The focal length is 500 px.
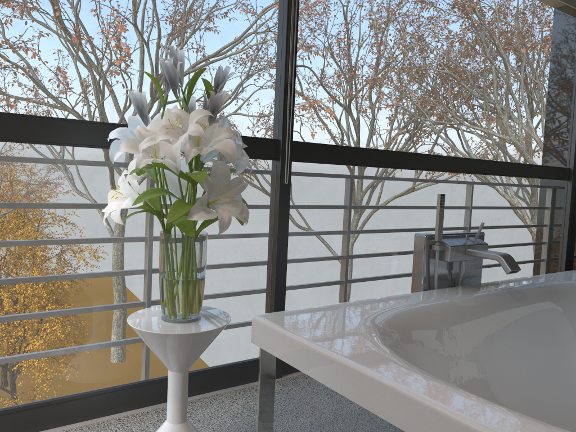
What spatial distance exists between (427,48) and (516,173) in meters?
11.7

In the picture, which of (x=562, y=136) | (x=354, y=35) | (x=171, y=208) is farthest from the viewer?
(x=562, y=136)

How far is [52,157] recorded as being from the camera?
3.32 m

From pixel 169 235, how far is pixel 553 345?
5.33 feet

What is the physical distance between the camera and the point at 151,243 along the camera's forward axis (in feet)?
16.6

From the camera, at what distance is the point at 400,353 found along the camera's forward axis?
1482 millimetres

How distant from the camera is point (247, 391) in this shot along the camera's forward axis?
6.96 feet

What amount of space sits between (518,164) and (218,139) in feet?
8.46

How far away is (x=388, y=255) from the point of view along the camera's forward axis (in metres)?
5.22

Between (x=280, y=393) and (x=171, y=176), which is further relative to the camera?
(x=280, y=393)

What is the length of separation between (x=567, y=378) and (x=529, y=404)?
12.4 inches

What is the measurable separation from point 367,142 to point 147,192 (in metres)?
15.9

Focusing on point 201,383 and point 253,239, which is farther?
point 253,239

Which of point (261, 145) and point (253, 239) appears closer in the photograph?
point (261, 145)

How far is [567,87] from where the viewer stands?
7.16m

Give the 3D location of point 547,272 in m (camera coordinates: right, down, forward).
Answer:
(3.58, 0.85, 6.90)

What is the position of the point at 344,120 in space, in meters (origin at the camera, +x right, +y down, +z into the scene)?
(0.43, -0.69, 3.81)

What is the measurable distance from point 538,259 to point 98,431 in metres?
6.45

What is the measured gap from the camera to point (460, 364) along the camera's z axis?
1.70m

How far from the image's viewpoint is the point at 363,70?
3939 millimetres

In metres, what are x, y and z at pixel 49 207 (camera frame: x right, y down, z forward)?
(-2.36, -0.04, 4.94)

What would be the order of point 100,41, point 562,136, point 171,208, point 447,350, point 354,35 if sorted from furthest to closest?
point 562,136 → point 354,35 → point 100,41 → point 447,350 → point 171,208

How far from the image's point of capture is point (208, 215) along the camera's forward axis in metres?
1.30
